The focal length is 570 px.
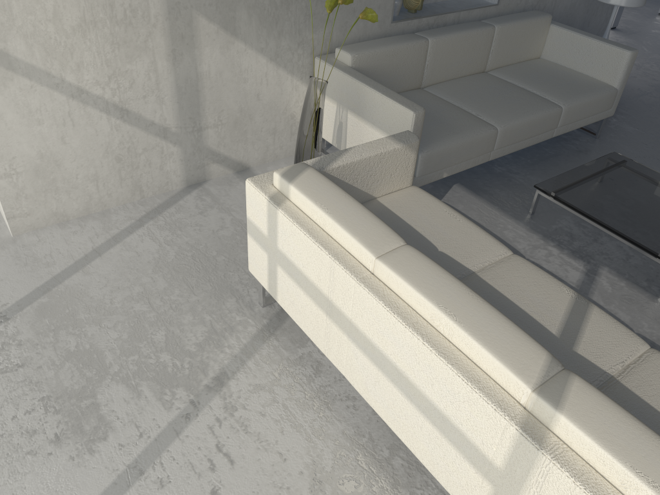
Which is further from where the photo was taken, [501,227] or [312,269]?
[501,227]

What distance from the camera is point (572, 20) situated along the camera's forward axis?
437cm

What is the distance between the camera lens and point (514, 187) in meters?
3.28

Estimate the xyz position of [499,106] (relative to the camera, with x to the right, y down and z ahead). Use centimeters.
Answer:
(96, -80, 323)

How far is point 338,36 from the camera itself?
3.15 m

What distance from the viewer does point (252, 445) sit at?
188cm

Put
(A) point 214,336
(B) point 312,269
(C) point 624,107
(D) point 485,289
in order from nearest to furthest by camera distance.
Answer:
(B) point 312,269 < (D) point 485,289 < (A) point 214,336 < (C) point 624,107

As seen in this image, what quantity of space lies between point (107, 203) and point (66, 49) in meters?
0.78

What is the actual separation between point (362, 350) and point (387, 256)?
1.04ft

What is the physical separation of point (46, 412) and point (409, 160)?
65.8 inches

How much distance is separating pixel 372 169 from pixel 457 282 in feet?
2.85

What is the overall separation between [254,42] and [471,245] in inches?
60.3

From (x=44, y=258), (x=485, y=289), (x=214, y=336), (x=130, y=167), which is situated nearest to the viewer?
(x=485, y=289)

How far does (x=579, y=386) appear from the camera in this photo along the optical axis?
1316mm

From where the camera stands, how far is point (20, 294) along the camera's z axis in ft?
7.75

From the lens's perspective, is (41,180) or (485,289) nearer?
(485,289)

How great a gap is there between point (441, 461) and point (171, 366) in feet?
3.44

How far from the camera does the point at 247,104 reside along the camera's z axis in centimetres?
303

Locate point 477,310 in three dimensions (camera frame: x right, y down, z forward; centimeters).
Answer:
(39, 16, 149)

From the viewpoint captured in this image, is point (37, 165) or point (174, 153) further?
point (174, 153)

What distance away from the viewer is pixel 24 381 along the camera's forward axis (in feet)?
6.64

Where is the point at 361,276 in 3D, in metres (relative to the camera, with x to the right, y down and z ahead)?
(0.09, 0.09, 1.68)

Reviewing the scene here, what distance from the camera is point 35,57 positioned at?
231cm
